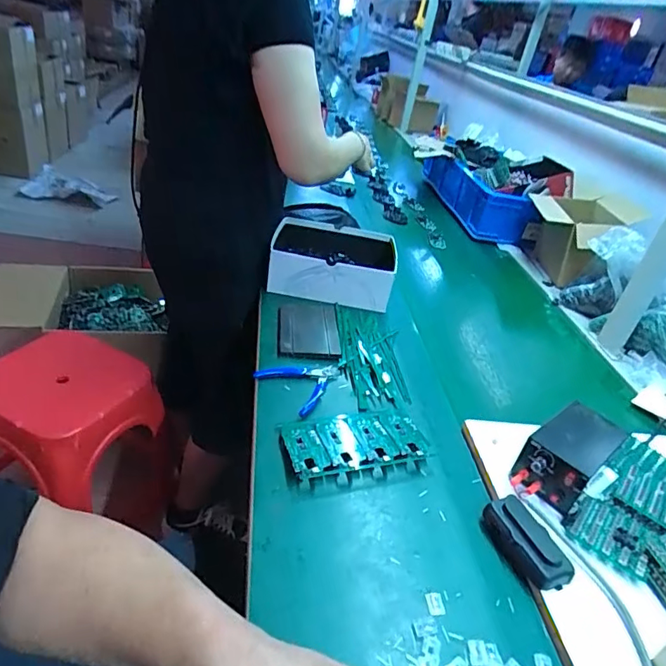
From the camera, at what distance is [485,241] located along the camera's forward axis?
152.2cm

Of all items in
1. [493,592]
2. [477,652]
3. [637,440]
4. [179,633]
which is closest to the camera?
[179,633]

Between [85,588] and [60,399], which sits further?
[60,399]

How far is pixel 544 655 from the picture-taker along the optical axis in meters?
0.480

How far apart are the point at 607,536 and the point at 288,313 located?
0.604 meters

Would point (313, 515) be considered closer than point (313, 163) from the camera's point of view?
Yes

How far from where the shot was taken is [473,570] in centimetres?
54.8

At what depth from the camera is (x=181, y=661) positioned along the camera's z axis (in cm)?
32.2

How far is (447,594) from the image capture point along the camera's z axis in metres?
0.518

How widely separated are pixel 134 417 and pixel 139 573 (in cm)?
79.2

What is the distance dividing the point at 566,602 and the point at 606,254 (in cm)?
77.4

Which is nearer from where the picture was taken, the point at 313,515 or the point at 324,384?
the point at 313,515

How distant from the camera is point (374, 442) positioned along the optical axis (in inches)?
26.43

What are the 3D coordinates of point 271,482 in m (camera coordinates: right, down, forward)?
(-0.073, 0.179, 0.602)

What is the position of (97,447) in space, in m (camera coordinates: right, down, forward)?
(-0.481, 0.234, 1.030)

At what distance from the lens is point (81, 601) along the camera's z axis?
34.1 centimetres

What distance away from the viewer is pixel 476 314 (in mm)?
1327

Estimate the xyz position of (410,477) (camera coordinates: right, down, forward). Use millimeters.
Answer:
(101, 189, 658)

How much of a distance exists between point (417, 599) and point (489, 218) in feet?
3.913

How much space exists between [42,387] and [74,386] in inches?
2.31

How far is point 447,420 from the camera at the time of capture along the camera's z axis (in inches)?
29.91

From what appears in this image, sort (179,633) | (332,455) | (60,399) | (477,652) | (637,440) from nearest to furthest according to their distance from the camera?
(179,633)
(477,652)
(332,455)
(637,440)
(60,399)
